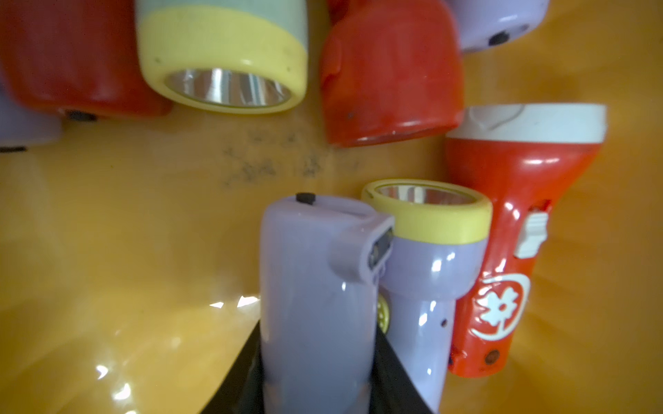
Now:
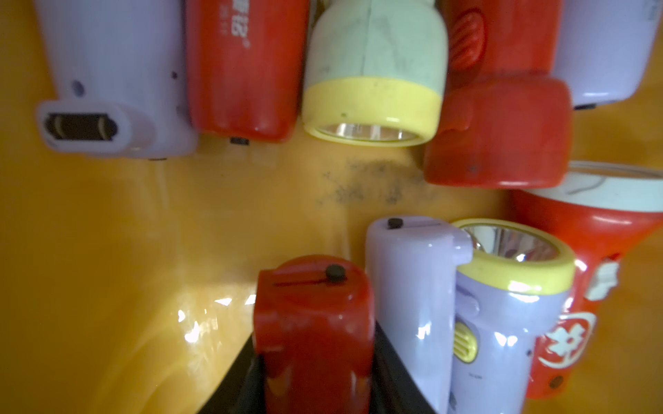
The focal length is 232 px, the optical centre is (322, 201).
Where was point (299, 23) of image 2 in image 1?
out of view
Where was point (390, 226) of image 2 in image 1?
[296, 199]
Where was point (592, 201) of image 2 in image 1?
[511, 135]
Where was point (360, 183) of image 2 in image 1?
[269, 157]
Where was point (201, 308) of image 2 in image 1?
[111, 313]
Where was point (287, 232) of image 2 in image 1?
[195, 220]
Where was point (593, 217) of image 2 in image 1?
[513, 156]
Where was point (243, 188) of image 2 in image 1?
[135, 176]
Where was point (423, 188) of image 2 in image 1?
[343, 156]
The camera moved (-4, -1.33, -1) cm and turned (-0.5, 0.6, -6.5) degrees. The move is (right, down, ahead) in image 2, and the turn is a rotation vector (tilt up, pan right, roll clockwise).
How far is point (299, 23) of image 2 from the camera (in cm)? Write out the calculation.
Match in image 1: out of view, so can't triangulate
Depth: about 7.0 cm
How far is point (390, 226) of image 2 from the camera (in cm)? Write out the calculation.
Match in image 1: (296, 199)
Lens distortion: small
Without the rotation = (296, 199) rotated by (0.5, -0.6, 6.5) degrees = (294, 194)
Shift in x = 294 - 390 = -96 px
Pixels from centre = 294 - 322 = -28 px
Depth = (focal length * move right - pixels from centre * move ahead) / shift = (232 * (-4) - (-28) * (-1)) / (-96) = (-928 - 28) / (-96) = -956 / (-96) = 10.0 cm
